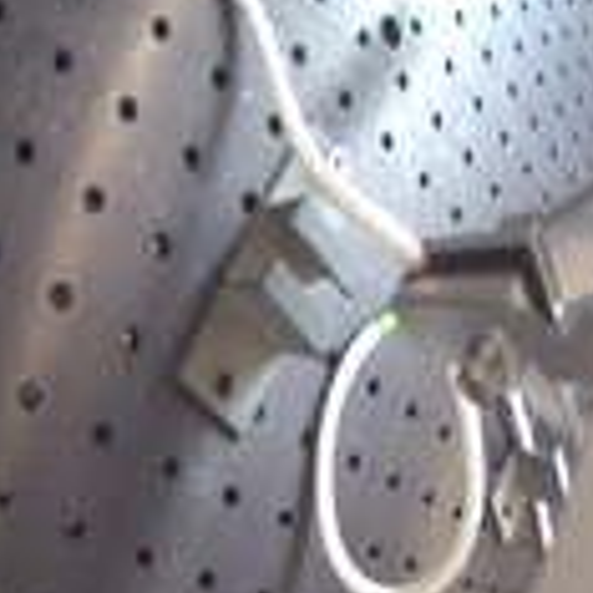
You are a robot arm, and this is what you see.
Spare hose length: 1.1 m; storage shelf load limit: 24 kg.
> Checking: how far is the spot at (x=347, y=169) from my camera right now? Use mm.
200 millimeters
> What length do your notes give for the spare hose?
The spare hose is 1.1 m long.
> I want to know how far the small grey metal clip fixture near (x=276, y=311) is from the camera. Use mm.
165 millimeters
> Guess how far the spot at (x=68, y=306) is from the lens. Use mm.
153 millimeters
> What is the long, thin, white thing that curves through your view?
It looks like a cable.
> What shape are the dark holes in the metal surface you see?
They are round.
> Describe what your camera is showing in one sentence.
A white cable with a red-tipped end and a green-tipped end lies over a metal surface full of holes, with grey metal fixtures mounted on it and dark parts at the right.
